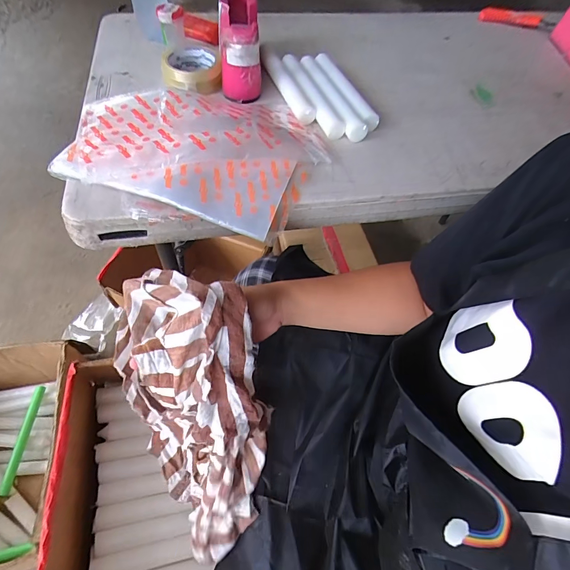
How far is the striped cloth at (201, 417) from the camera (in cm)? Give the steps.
Edges: (154, 267), (220, 561)
Real size ~ 34.4 cm
Size in the image = sqrt((220 - 154)**2 + (561 - 267)**2) = 301 px
Focal length ~ 340 px
Depth = focal length * real size / size in the image = 340 * 34.4 / 301 = 38.9 cm
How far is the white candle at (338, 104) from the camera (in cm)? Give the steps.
Edges: (300, 60), (363, 139)
Real size ~ 15.6 cm
Size in the image = sqrt((363 - 300)**2 + (139 - 60)**2) = 101 px
Depth = focal length * real size / size in the image = 340 * 15.6 / 101 = 52.5 cm
